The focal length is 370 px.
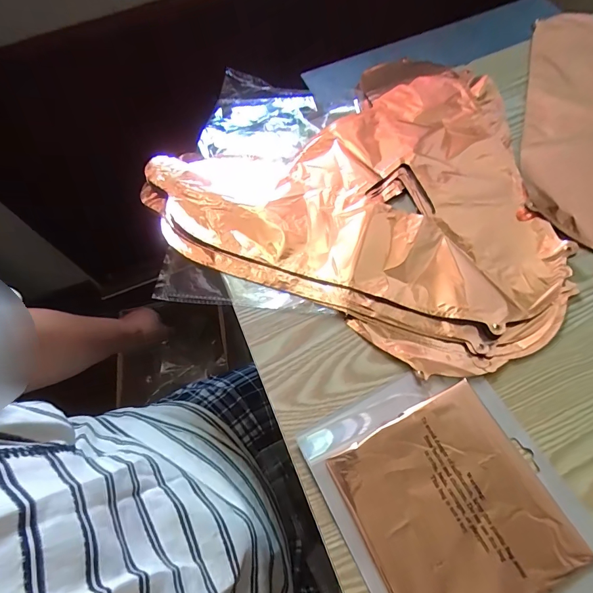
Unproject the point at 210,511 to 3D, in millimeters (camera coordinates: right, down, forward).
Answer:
(-75, 187, 320)

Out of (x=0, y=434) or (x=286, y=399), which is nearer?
(x=0, y=434)

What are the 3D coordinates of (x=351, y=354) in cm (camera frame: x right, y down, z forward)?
(4.9, 5.2, 33.1)

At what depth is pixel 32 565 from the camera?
0.178m

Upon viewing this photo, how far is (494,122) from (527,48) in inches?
6.18

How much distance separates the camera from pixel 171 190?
41.0 centimetres

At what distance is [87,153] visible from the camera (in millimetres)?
787

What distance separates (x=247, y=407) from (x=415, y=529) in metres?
0.278

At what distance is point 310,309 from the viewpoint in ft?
1.153

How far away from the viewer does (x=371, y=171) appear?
1.344 feet

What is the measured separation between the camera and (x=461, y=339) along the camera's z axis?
32.9 cm

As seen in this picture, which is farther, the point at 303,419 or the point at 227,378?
the point at 227,378

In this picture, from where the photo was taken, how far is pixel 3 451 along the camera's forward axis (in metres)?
0.202

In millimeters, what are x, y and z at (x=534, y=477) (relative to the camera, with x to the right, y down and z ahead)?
(177, 135, 274)

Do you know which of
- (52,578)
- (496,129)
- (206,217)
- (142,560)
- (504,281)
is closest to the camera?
(52,578)

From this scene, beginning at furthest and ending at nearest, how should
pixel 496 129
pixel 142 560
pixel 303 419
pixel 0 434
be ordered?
pixel 496 129, pixel 303 419, pixel 142 560, pixel 0 434

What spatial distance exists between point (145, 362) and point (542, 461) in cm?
81.1

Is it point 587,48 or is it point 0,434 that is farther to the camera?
point 587,48

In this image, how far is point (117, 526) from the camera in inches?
9.25

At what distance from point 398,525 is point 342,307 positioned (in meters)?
0.177

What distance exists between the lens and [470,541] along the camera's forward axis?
260 millimetres

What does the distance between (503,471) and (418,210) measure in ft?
0.821

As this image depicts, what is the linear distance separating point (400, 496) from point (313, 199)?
28.9cm
